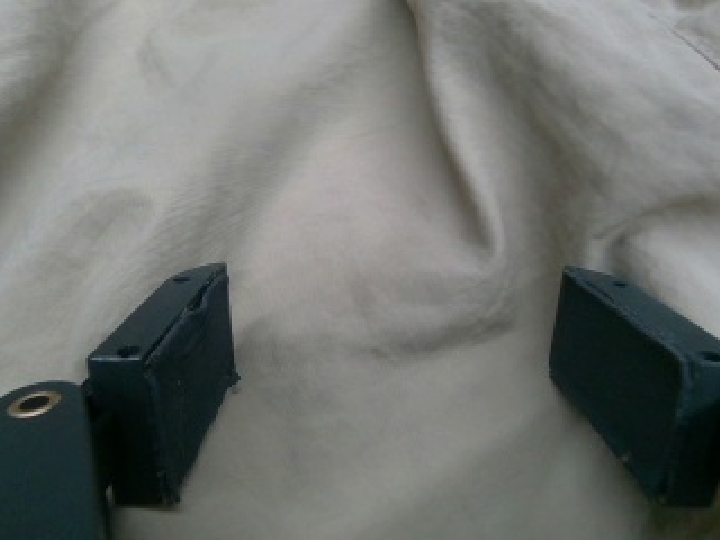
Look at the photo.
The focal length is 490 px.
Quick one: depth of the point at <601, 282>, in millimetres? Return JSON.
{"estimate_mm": 92}
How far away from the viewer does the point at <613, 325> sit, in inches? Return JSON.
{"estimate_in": 3.3}
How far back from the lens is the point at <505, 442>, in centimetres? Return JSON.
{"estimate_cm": 9.6}
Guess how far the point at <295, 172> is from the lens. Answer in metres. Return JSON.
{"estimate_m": 0.146}
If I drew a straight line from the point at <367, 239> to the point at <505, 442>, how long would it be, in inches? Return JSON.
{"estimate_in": 2.3}
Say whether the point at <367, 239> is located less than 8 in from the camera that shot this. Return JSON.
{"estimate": true}
